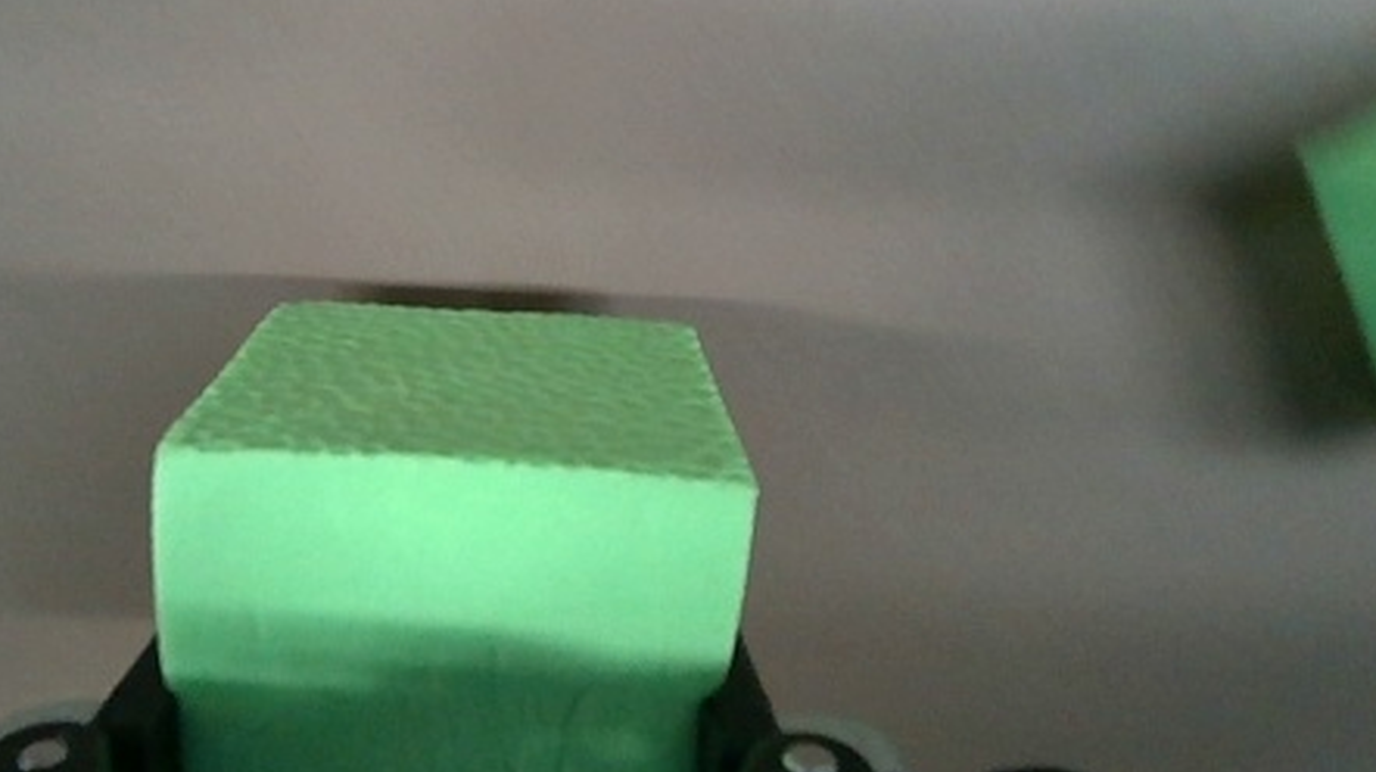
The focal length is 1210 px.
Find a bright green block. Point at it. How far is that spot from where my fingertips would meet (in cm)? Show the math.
Where the fingertips would meet: pixel (456, 681), depth: about 16.4 cm
Bright green block: pixel (456, 530), depth: about 12.1 cm
Ahead = object depth - fingertip depth = 12.1 - 16.4 = -4.3 cm
Right of the fingertips: about 0.3 cm
Down from the fingertips: about -3.2 cm
Straight-line distance = sqrt(ahead^2 + right^2 + down^2) = sqrt((-4.3)^2 + 0.3^2 + (-3.2)^2) = 5.4 cm
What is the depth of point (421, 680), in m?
0.12
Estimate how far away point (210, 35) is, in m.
0.18
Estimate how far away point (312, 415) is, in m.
0.13
